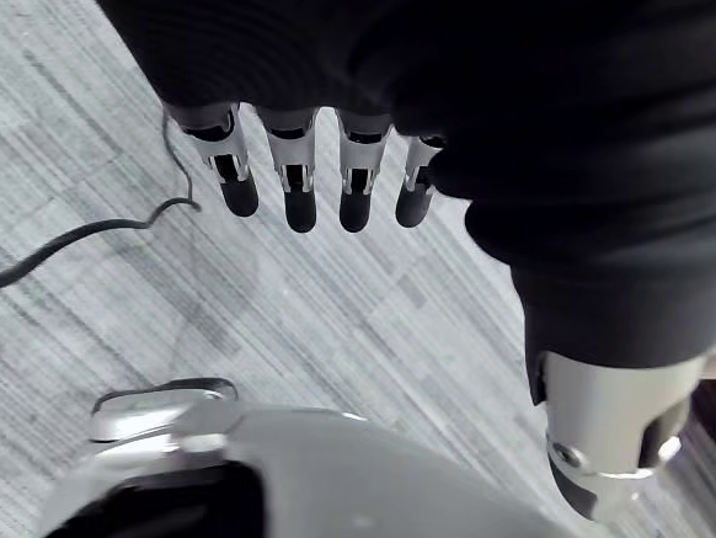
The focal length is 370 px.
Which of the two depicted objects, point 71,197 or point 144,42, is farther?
point 71,197

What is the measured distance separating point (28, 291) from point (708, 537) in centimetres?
149.7

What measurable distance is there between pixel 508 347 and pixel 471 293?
13.9 cm

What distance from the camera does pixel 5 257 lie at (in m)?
0.481

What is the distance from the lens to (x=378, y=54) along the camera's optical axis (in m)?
0.061

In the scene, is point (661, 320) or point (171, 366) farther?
point (171, 366)

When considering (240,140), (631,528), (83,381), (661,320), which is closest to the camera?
(661,320)

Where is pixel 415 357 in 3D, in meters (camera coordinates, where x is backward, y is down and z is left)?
(-0.665, 0.160, -0.104)

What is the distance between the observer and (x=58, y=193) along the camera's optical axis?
50.4cm

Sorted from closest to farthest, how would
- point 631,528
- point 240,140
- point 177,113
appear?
point 177,113
point 240,140
point 631,528

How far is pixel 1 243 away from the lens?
479mm

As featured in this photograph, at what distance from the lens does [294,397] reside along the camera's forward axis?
1.926 ft

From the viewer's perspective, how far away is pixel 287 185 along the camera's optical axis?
0.590ft

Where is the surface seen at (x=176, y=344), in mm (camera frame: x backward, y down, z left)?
(-528, 105, 253)

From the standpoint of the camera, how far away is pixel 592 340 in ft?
0.219

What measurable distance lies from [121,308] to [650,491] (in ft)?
3.718

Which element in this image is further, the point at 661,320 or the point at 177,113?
the point at 177,113

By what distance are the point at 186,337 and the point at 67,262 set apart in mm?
177

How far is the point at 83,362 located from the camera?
0.492 metres

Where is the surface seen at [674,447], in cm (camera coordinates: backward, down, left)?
(-8.1, 4.1, -7.2)

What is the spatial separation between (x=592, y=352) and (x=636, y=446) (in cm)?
3.0

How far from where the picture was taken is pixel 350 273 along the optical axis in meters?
0.639

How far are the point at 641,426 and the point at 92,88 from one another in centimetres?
68.3
